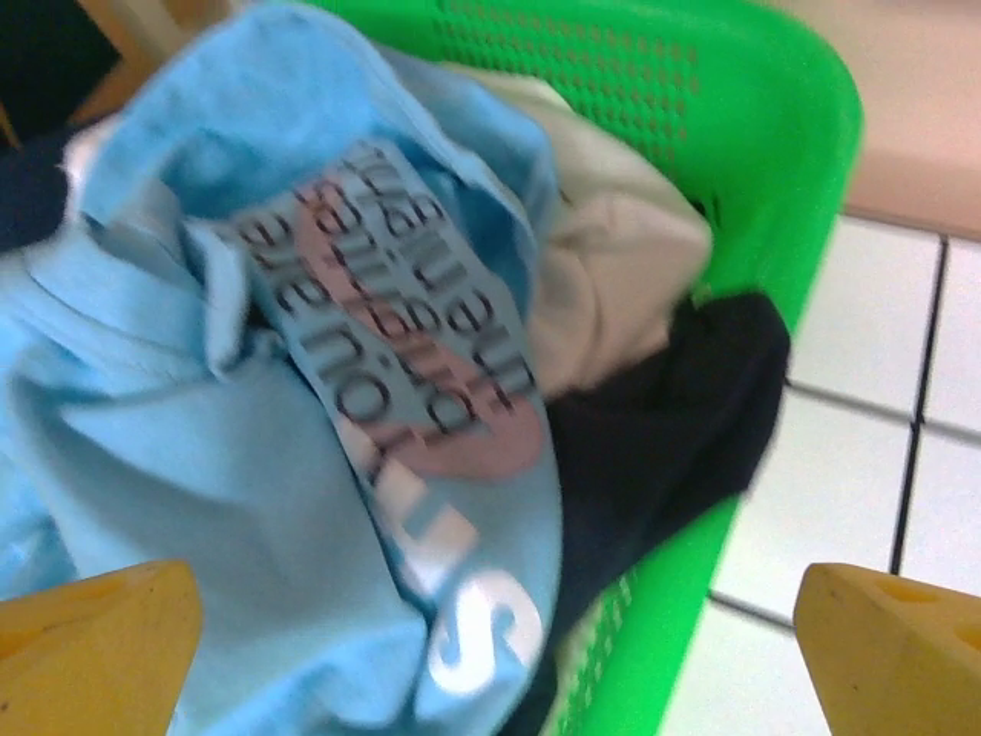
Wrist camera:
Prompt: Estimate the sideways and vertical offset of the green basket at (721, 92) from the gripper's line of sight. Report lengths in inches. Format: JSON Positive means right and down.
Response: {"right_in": 3.6, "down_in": -2.6}

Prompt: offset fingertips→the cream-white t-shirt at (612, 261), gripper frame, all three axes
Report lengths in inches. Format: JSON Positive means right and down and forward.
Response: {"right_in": 1.6, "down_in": -0.5, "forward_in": 5.5}

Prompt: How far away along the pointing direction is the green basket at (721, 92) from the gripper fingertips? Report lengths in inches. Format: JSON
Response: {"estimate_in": 7.9}

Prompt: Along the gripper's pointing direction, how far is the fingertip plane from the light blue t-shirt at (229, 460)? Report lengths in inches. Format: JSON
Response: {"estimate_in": 1.9}

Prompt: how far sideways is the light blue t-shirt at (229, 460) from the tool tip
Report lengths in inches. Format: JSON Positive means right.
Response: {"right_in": -2.4}

